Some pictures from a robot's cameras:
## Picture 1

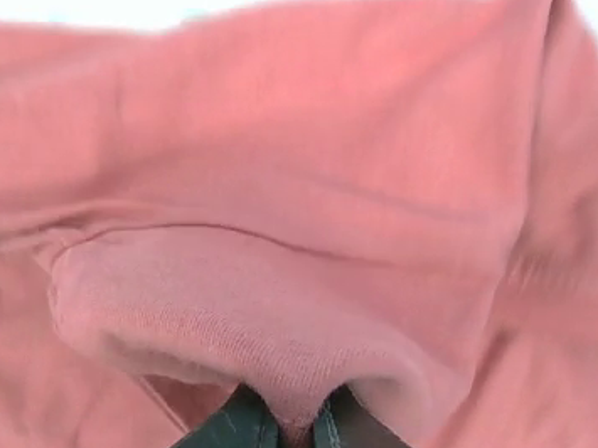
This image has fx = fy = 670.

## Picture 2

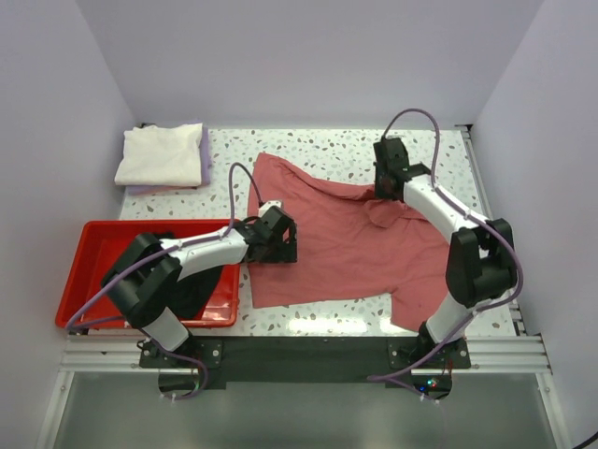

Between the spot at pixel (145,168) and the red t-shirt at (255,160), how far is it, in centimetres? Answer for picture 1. 3.1 centimetres
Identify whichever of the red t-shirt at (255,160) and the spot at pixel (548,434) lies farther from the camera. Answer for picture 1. the spot at pixel (548,434)
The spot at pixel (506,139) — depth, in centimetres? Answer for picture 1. 19.0 centimetres
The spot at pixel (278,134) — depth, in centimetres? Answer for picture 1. 19.2 centimetres
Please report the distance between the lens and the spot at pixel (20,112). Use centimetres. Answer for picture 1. 18.3 centimetres
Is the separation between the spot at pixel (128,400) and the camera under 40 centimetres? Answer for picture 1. yes
